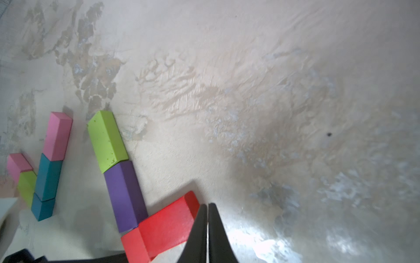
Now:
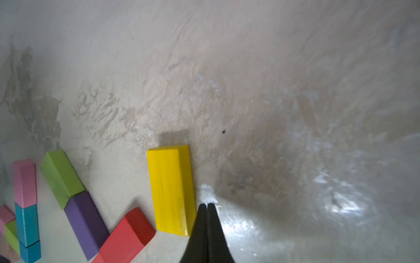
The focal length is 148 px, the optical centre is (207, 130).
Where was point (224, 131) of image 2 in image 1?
[329, 134]
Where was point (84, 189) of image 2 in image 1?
[128, 157]
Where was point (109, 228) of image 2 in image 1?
[148, 204]
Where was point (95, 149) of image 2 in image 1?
[153, 120]
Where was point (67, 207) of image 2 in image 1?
[108, 171]
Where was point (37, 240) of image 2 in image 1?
[53, 198]
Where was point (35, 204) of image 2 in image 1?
[61, 160]
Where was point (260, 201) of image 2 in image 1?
[358, 218]
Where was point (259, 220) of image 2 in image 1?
[351, 238]
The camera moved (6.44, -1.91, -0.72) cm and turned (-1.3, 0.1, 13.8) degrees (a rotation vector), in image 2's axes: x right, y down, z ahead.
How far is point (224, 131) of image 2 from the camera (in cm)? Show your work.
Same point in image 1: (329, 134)
Lens distortion: small
Without the rotation = (329, 134) rotated by (1.3, -0.1, -13.8) degrees = (326, 101)
Disparity in x = 326 - 224 = 102 px
Pixels from centre = 326 - 207 = 119 px
Depth = (focal length * move right - pixels from centre * move ahead) / disparity = (148 * 6.44 - 119 * (-0.72)) / 102 = (953.12 - (-85.68)) / 102 = 1038.8 / 102 = 10.2 cm
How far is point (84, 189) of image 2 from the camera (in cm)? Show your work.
Same point in image 1: (128, 157)
Lens distortion: small, but non-square pixels can throw off triangulation
Depth by eye: about 17.2 cm
